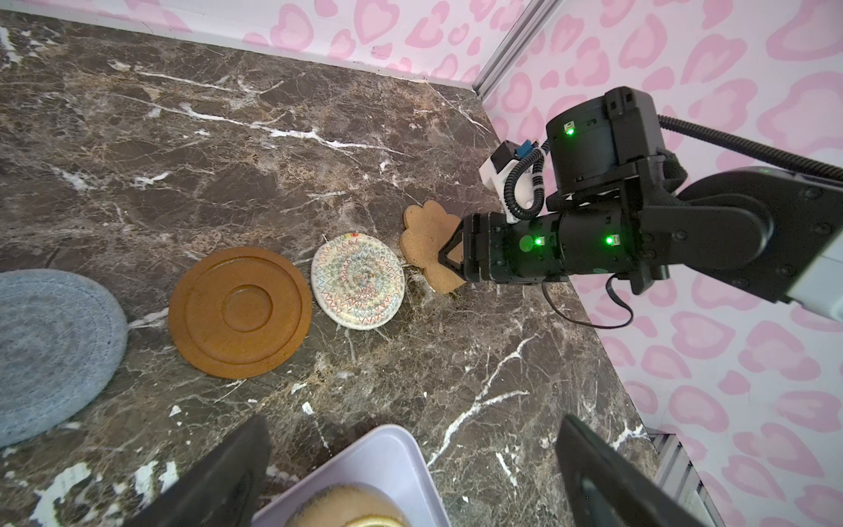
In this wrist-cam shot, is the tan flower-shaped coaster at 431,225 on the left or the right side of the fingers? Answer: right
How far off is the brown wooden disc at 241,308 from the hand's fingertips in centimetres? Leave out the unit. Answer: 22.2
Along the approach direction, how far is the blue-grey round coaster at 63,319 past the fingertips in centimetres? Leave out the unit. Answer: 10.8
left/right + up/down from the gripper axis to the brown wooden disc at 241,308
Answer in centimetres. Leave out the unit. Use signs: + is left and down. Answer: (14.6, 6.2)
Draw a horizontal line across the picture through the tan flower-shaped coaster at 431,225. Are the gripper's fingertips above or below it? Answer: below
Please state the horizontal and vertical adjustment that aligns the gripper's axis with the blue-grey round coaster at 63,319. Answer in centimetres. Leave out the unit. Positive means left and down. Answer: (23.9, 3.7)
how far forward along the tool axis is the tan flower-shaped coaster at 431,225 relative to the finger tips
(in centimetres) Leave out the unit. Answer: 32.1
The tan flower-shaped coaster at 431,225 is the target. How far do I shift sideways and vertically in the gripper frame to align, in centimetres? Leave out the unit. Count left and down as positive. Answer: (-3.3, 5.1)
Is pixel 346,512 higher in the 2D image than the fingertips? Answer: no
